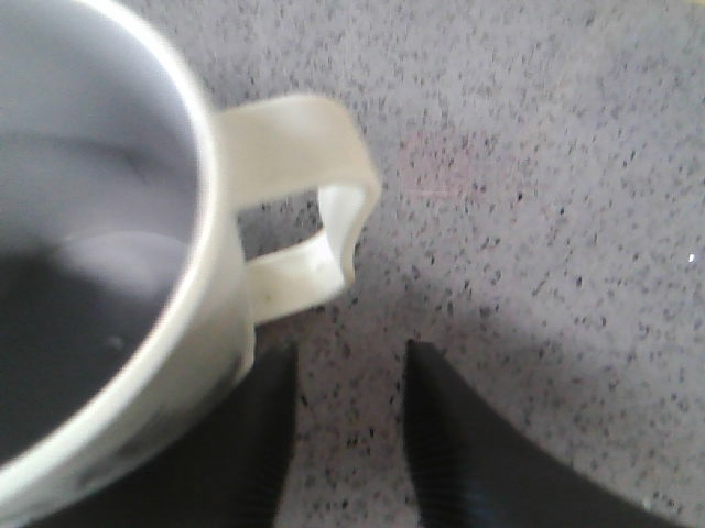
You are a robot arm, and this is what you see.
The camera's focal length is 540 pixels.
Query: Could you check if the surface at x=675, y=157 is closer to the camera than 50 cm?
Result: Yep.
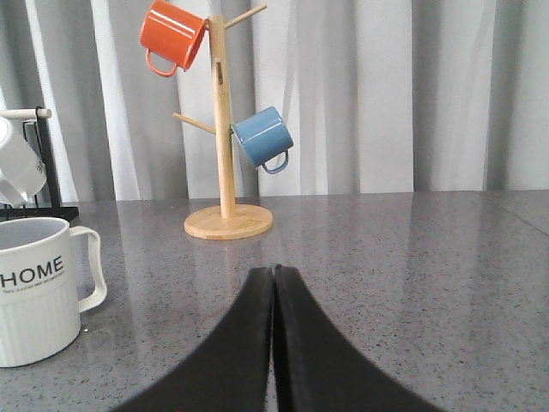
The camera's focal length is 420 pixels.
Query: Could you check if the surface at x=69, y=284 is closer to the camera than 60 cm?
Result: Yep.
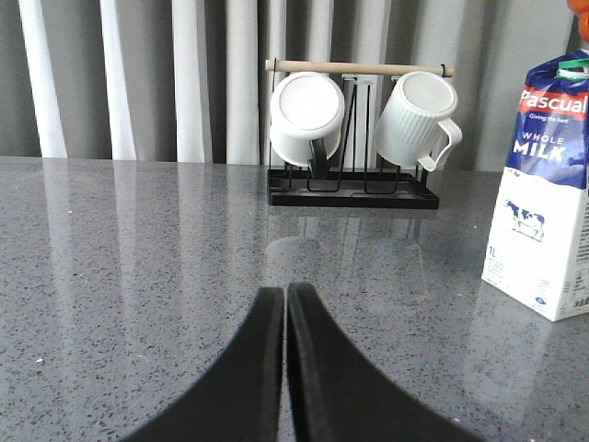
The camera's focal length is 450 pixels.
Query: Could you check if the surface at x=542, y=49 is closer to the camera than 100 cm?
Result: Yep.
